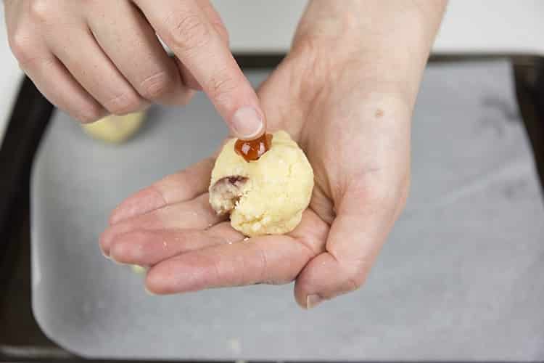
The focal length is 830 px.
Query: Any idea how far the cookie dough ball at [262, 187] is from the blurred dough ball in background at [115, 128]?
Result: Just about 14.1 cm.
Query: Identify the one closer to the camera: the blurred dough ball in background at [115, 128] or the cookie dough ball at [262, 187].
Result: It looks like the cookie dough ball is nearer.
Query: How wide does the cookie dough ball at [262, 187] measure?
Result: I'd say 4.0 cm.
